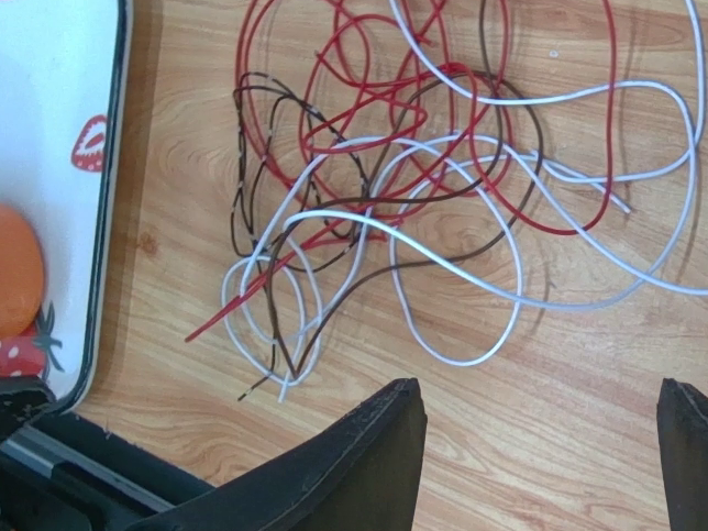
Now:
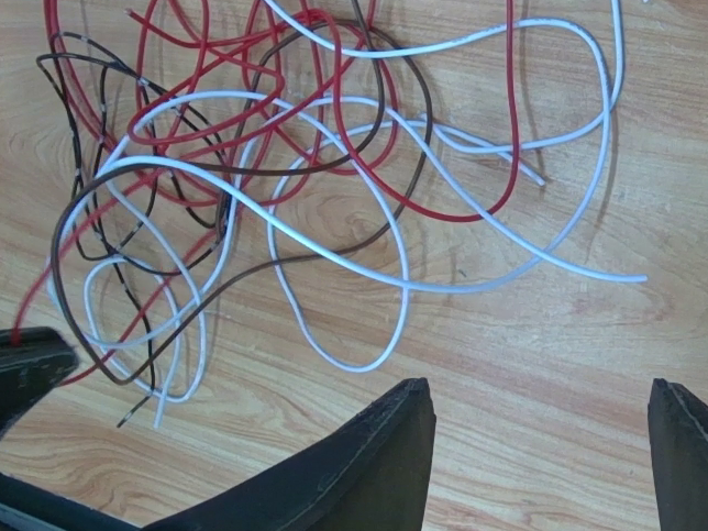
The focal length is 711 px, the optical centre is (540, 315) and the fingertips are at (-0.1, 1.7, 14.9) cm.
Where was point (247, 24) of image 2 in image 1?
[398, 72]
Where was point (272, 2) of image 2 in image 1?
[421, 55]
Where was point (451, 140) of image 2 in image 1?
[555, 172]
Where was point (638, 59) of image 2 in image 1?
out of view
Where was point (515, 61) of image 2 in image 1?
[614, 111]
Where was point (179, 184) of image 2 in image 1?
[321, 197]
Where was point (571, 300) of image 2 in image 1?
[644, 313]
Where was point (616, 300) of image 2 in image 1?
[683, 315]
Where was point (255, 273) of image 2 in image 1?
[376, 276]
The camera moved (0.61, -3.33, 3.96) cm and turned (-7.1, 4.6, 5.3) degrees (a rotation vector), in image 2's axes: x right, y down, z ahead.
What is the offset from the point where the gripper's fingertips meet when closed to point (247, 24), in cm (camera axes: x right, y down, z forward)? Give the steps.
Match in image 1: (398, 72)
Lens distortion: small
Corrected for the turn = (398, 72) rotated by (7.1, -4.6, -5.3) degrees = (300, -19)
Shift in x = 300 - 247 = 53 px
Pixels from centre = 300 - 540 = -240 px
Depth = (focal length × move right - pixels from centre × move ahead) / shift = (711 × 0.61 - (-240) × 3.96) / 53 = (433.71 - (-950.4)) / 53 = 1384.11 / 53 = 26.1 cm
Right of the camera = (x - centre x) × depth / focal length = (247 - 540) × 26.1 / 711 = -10.8 cm
Down from the camera = (y - centre y) × depth / focal length = (24 - 315) × 26.1 / 711 = -10.7 cm
From the fingertips = (right, down, depth) - fingertips = (-10.8, -10.7, 26.1) - (-0.1, 1.7, 14.9) = (-10.7, -12.4, 11.2) cm
Would closing now pinch that exact spot? no
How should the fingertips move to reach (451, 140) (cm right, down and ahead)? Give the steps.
Match in image 1: (555, 172)
Lens distortion: small
Corrected for the turn = (555, 172) rotated by (7.1, -4.6, -5.3) degrees = (479, 79)
Shift in y = 79 - 140 = -61 px
Pixels from centre = 79 - 315 = -236 px
Depth = (focal length × move down - pixels from centre × move ahead) / shift = (711 × (-3.33) - (-236) × 3.96) / (-61) = (-2367.63 - (-934.56)) / (-61) = -1433.07 / (-61) = 23.5 cm
Right of the camera = (x - centre x) × depth / focal length = (451 - 540) × 23.5 / 711 = -2.9 cm
Down from the camera = (y - centre y) × depth / focal length = (140 - 315) × 23.5 / 711 = -5.8 cm
From the fingertips = (right, down, depth) - fingertips = (-2.9, -5.8, 23.5) - (-0.1, 1.7, 14.9) = (-2.8, -7.5, 8.6) cm
Would closing now pinch that exact spot? no
